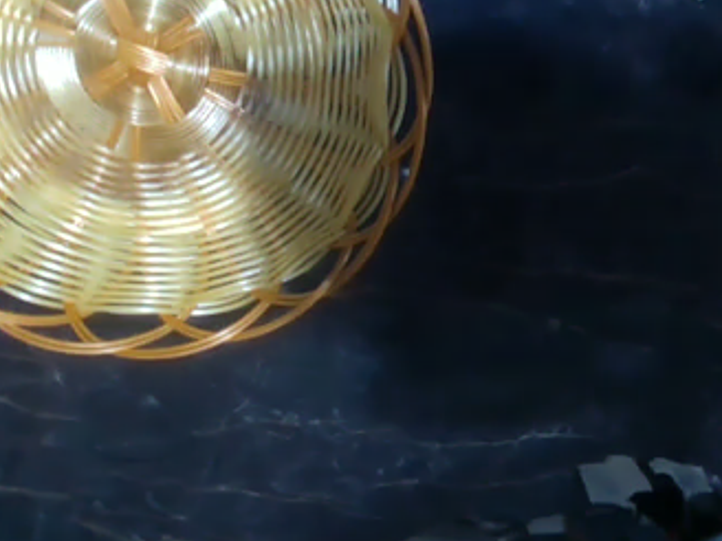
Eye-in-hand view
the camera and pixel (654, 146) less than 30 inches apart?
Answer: Yes
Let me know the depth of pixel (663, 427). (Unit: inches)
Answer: Somewhere near 17.4 inches.
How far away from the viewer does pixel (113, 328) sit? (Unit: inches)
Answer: Approximately 15.9 inches.
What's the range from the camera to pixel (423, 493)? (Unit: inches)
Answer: It's roughly 18.2 inches from the lens.
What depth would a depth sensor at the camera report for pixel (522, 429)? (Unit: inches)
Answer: Close to 17.6 inches.
